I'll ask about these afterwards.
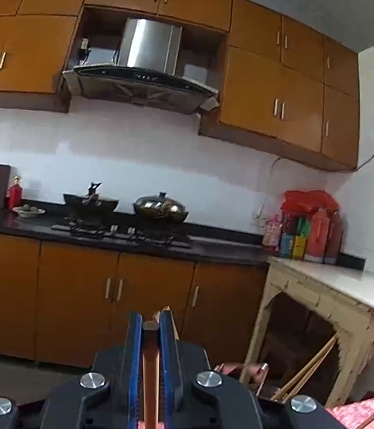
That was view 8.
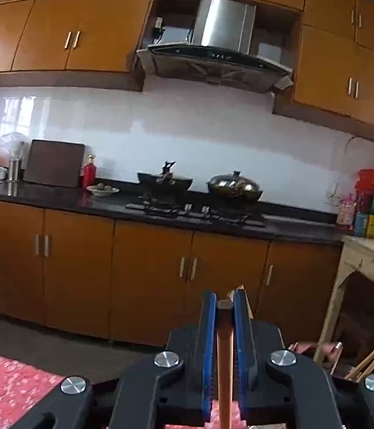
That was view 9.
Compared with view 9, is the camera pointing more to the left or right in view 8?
right
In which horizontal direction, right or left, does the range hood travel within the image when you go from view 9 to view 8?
left
